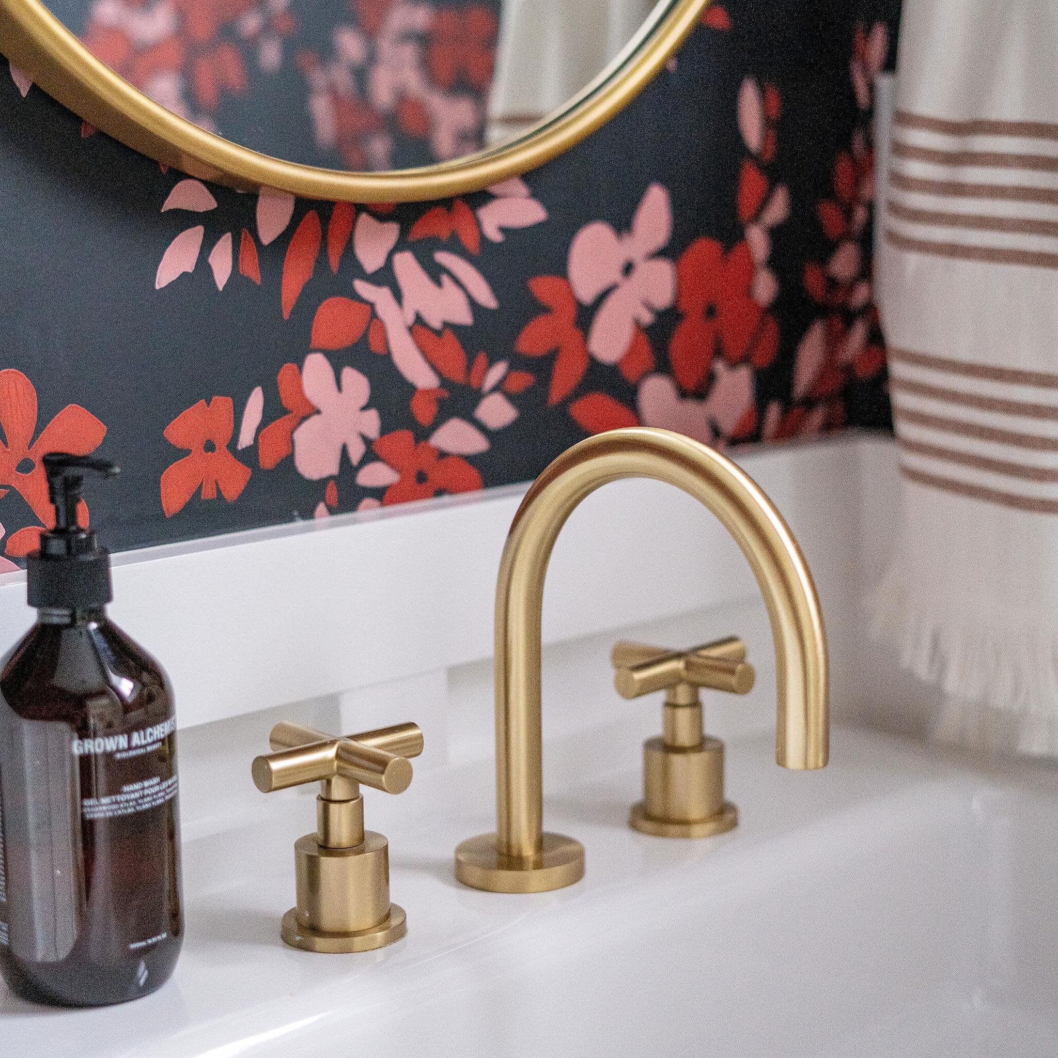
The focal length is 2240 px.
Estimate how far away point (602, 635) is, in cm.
115.9
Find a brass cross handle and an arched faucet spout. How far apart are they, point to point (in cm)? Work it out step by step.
Brass cross handle: at (341, 833), depth ≈ 95.9 cm
Arched faucet spout: at (523, 636), depth ≈ 99.8 cm
Gap across the image ≈ 11.3 cm
Depth gap = 99.8 - 95.9 = 3.9 cm
Straight-line distance = √(gap across the image² + depth gap²) = √(11.3² + 3.9²) = 12.0 cm
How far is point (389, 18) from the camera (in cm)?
101.2
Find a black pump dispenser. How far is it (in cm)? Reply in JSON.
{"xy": [69, 543], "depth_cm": 86.1}
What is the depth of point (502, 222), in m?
1.08
